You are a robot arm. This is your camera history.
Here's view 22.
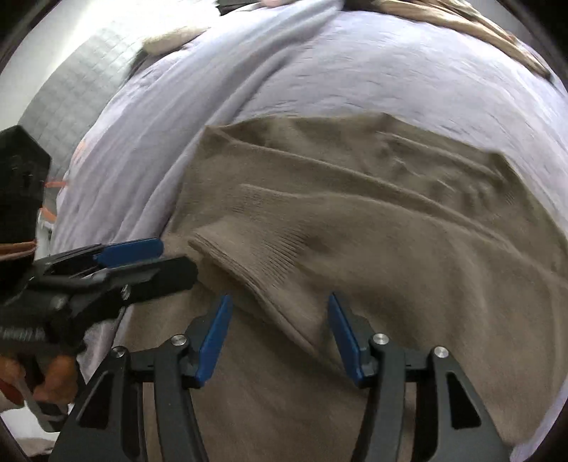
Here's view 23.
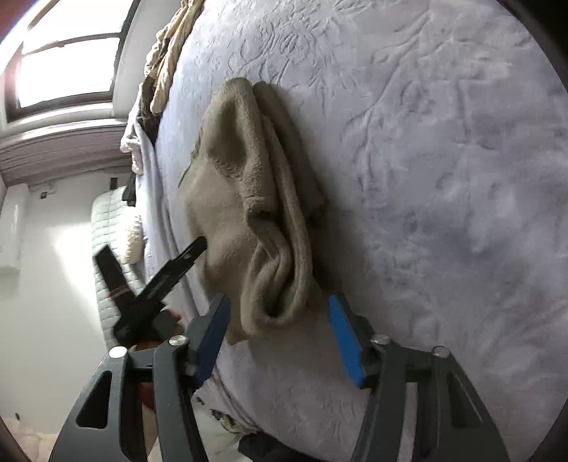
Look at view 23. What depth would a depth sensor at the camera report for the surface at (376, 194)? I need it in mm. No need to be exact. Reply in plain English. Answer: Its depth is about 131 millimeters.
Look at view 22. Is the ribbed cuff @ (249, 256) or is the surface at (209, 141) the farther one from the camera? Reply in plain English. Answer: The surface at (209, 141) is deeper.
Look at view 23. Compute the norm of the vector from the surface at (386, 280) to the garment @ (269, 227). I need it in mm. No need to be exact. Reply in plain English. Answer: Estimated: 93 millimeters.
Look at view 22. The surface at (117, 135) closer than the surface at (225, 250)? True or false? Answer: false
